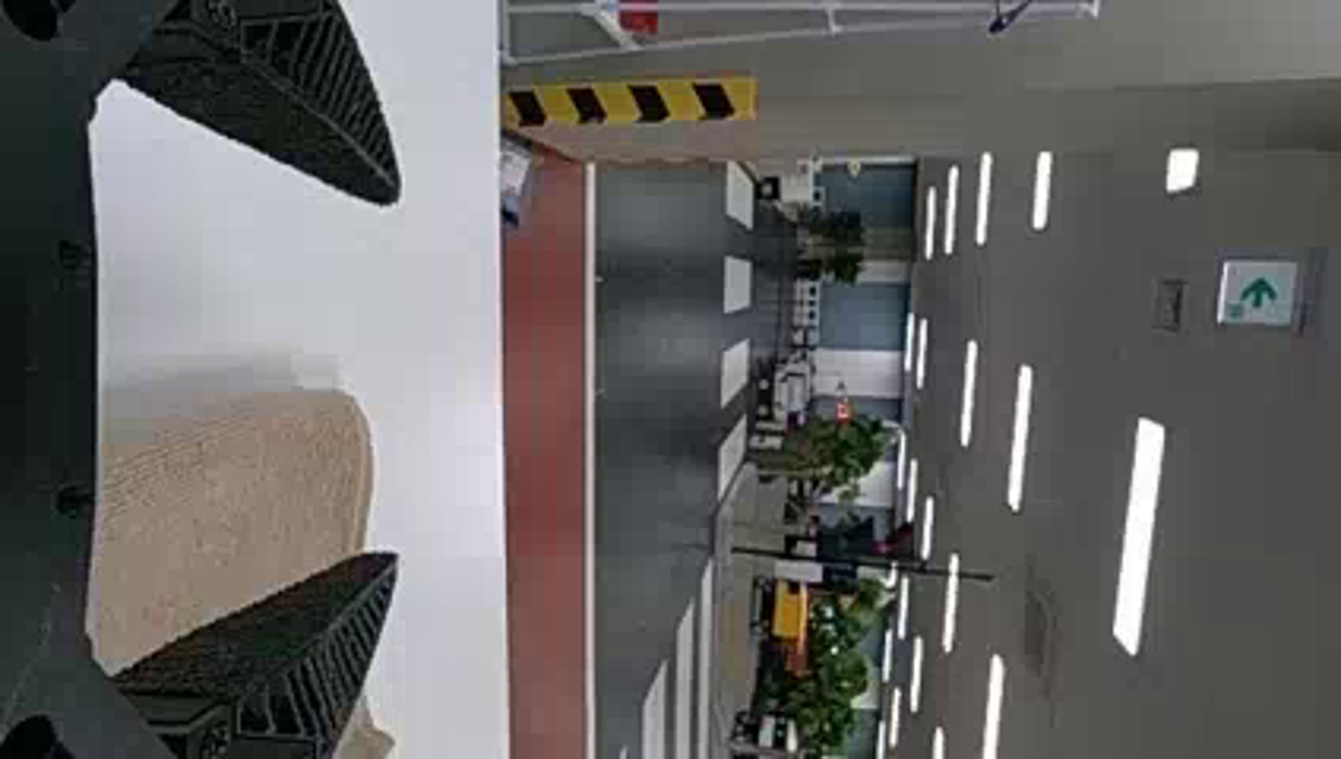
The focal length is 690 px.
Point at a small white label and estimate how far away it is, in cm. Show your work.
Pixel: (1260, 283)
Opposite edges: (1258, 260), (1258, 324)
Span in pixels = 324 - 260 = 64 px
Actual span ≈ 22.6 cm
Depth = focal length × actual span / span in pixels = 690 × 22.6 / 64 = 243.7 cm
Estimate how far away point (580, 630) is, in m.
3.32
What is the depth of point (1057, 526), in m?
4.95
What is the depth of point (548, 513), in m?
2.90
